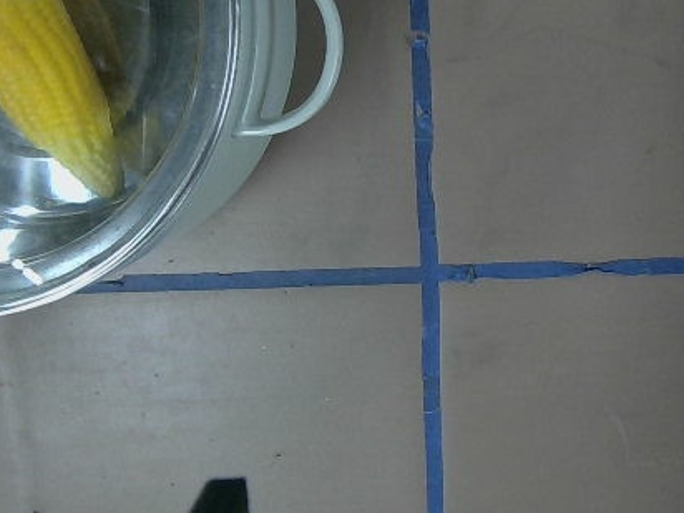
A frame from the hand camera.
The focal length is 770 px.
### Could you work out the full three-part move from my fingertips to the corn at pixel column 30, row 27? (in mm) A rough figure will do.
left: 176; up: 116; forward: 175

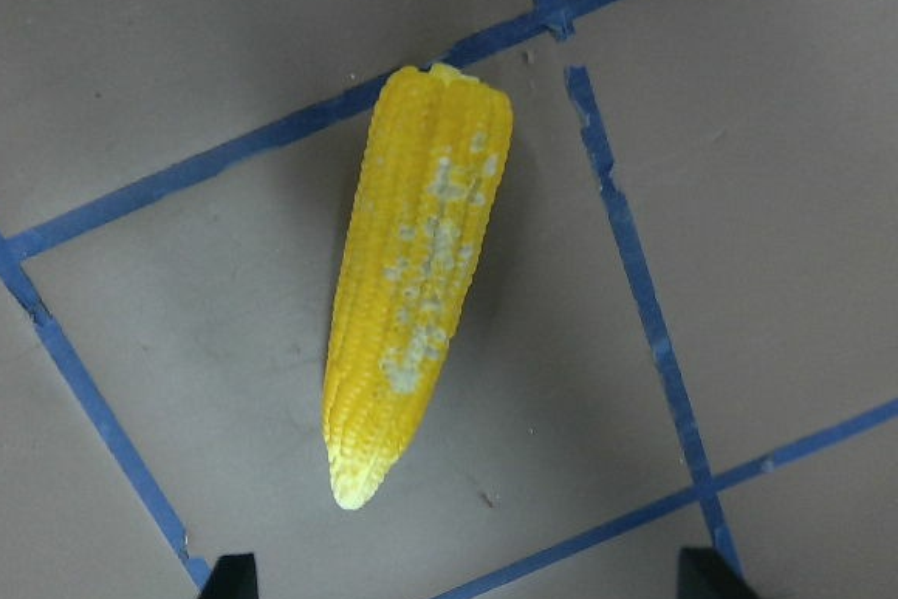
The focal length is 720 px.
### Could you work out the full three-part move from my fingertips to the corn? (in mm) A rough figure will do.
left: 12; up: 52; forward: 107

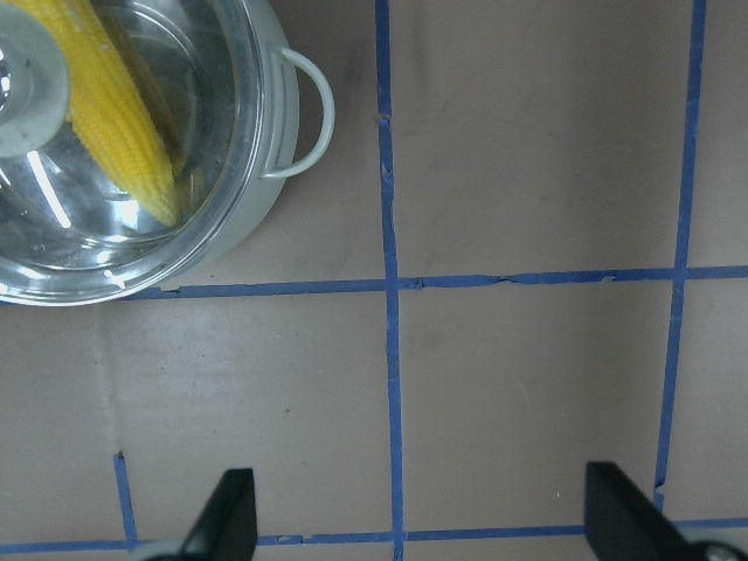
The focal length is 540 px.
### Could you work out the full three-part move from my fingertips to the corn at pixel column 118, row 105? (in mm) A rough figure will do.
left: 168; up: 144; forward: 184

